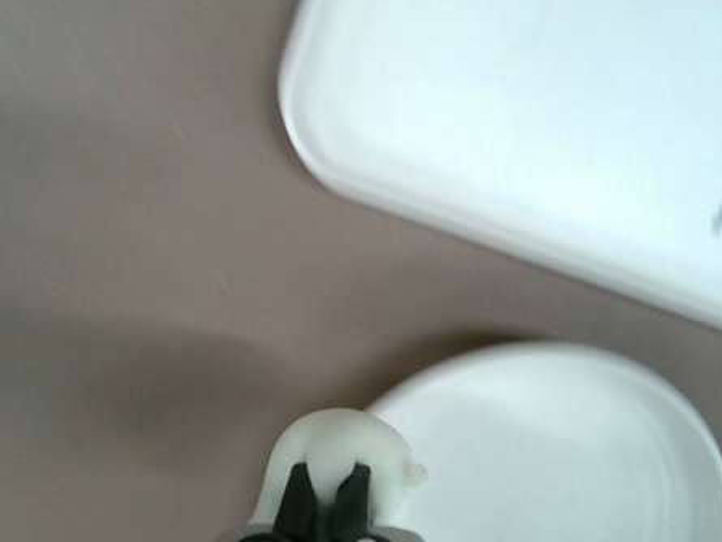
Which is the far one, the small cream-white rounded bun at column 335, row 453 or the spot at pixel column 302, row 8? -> the spot at pixel column 302, row 8
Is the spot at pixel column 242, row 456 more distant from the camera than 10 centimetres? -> yes
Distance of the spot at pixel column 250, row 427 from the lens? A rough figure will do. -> roughly 25 centimetres
